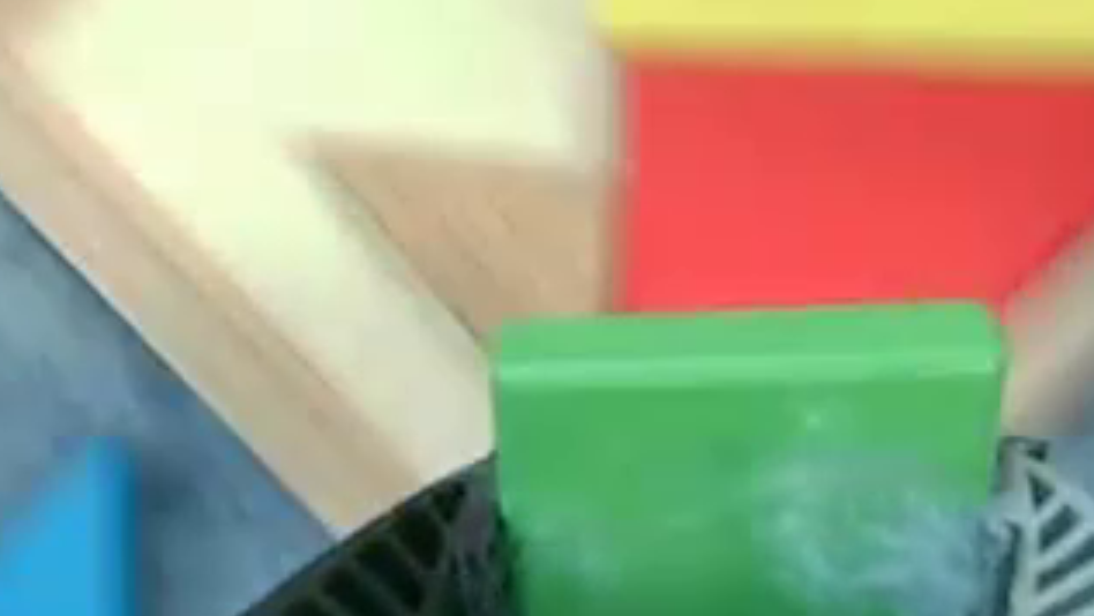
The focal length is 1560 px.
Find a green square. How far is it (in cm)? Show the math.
Position in the image: (746, 496)
Endpoints: (514, 536), (981, 515)
Size in the image = √((981 − 514)² + (536 − 515)²) = 467 px
True size ≈ 3.5 cm
Depth = focal length × true size ÷ size in the image = 1560 × 3.5 ÷ 467 = 11.7 cm
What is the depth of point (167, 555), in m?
0.193
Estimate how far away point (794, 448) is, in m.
0.113
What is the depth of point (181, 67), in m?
0.181
